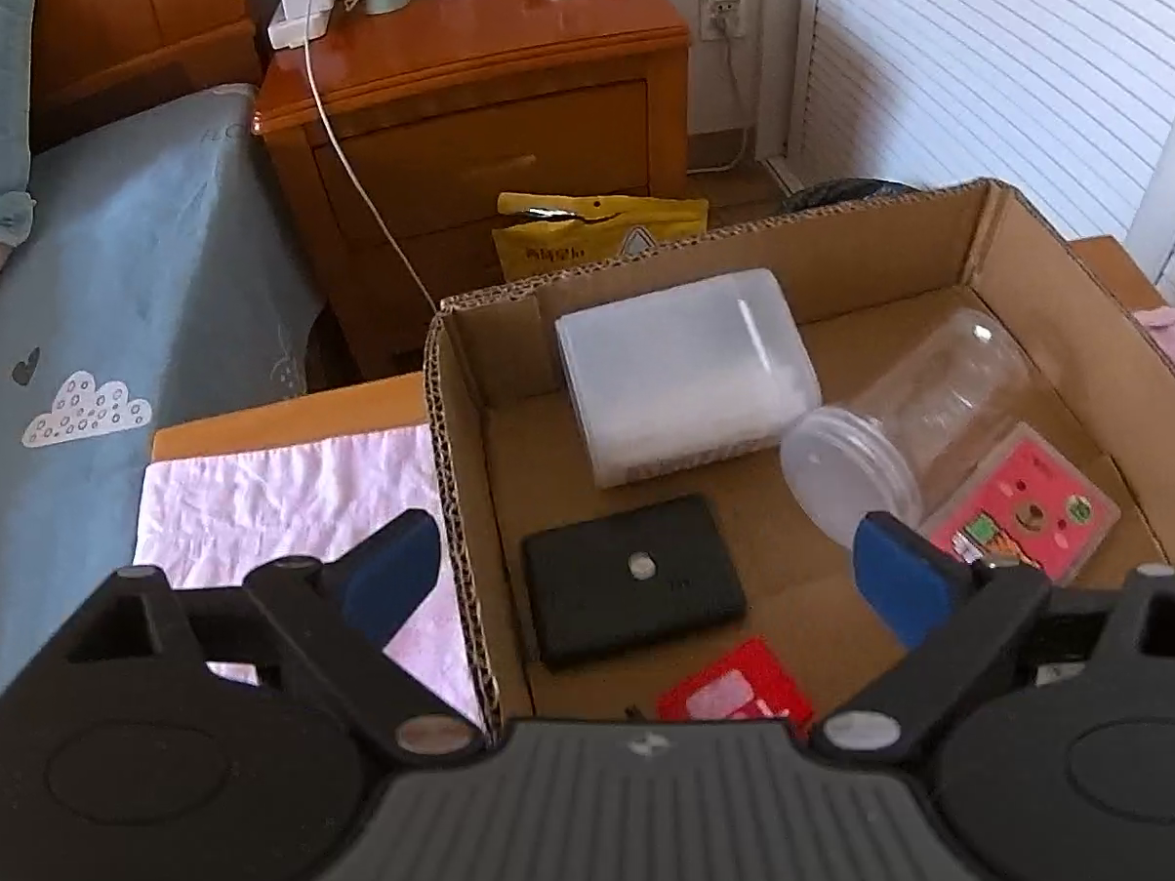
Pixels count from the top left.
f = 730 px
the cardboard box at [864, 276] depth from viewpoint - 30.6 cm.
greater camera distance (the white container at [696, 373], the wooden nightstand at [501, 86]) - The wooden nightstand.
distance the wooden nightstand at [501, 86] to the white container at [696, 373] - 55.9 cm.
the white container at [696, 373] breadth - 8.2 cm.
